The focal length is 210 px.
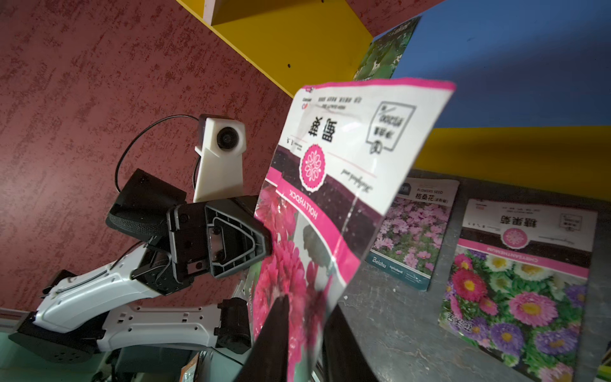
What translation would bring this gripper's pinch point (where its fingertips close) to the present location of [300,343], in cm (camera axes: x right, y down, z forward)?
(-0.1, 1.5, 0.0)

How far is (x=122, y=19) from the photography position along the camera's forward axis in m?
0.555

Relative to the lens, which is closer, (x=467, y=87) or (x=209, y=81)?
(x=467, y=87)

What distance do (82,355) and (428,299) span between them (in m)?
0.553

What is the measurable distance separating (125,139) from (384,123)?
73.5cm

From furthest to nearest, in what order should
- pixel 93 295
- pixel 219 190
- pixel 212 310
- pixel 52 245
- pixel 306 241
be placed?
1. pixel 52 245
2. pixel 212 310
3. pixel 93 295
4. pixel 219 190
5. pixel 306 241

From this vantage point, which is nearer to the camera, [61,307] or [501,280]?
[501,280]

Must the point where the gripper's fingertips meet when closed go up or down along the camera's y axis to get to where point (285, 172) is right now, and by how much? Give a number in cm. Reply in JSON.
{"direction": "up", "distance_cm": 5.9}

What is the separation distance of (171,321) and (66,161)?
0.474m

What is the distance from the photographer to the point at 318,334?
0.084 meters

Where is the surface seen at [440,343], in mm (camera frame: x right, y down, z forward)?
(180, 189, 276)

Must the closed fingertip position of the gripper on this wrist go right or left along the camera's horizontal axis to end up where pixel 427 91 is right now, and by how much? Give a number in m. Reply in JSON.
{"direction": "right", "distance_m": 0.036}

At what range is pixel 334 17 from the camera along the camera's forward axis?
0.404m

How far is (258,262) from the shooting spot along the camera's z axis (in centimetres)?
16.6

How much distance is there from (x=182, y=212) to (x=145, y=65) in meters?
0.616

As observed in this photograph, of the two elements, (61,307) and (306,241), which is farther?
(61,307)

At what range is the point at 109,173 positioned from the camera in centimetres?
58.2

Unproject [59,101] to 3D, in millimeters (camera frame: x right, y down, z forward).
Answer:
(-589, -195, 521)

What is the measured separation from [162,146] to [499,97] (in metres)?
0.736

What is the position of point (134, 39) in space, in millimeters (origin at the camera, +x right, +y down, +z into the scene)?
(-447, -366, 572)

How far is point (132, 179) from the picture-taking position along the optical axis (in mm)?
229

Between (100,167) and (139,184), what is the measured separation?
499 mm

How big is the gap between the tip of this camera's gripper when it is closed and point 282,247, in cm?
4.3

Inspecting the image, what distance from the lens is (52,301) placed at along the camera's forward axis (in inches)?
12.19

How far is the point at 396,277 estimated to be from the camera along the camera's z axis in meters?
0.354

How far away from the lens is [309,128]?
12.0 centimetres

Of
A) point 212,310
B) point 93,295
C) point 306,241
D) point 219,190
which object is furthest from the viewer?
point 212,310
